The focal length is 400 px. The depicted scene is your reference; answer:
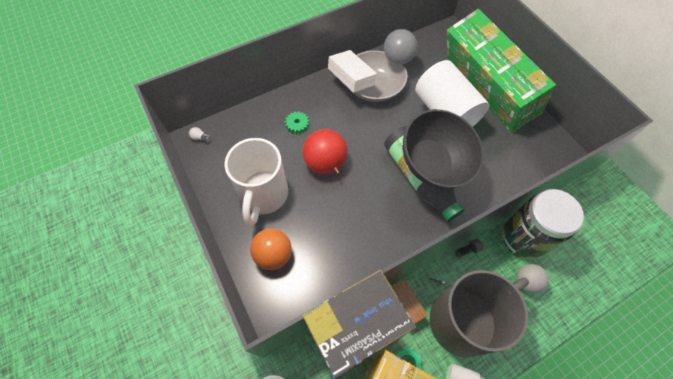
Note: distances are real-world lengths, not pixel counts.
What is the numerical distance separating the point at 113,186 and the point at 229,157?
0.23 m

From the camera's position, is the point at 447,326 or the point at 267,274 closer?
the point at 447,326

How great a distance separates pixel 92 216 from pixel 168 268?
152mm

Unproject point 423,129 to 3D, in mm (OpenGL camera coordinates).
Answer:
(126, 87, -574)

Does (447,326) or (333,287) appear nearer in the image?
(447,326)

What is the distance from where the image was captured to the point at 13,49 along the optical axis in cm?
165.9

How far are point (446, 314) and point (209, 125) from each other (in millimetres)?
477

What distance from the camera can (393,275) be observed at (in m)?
0.50

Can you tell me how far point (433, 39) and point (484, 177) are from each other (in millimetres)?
305

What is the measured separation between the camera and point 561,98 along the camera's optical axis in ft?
2.13

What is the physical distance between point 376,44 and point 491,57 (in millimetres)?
221

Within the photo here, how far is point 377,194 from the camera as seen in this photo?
616 millimetres

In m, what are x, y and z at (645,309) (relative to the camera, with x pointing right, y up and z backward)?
(0.937, -0.363, -1.200)

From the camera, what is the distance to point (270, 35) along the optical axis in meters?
0.61

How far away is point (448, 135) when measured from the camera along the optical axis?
58.0 centimetres

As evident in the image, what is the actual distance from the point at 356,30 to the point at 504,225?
1.336 ft

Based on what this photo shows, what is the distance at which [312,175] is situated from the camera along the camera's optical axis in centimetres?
63.1

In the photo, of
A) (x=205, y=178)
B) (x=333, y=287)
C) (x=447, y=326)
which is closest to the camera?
(x=447, y=326)

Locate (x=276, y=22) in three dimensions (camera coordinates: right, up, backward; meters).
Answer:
(-0.262, 0.730, -1.736)

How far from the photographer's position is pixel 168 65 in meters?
1.62

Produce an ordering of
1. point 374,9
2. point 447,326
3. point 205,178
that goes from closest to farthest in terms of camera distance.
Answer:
point 447,326
point 205,178
point 374,9

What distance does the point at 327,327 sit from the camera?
37.3 cm
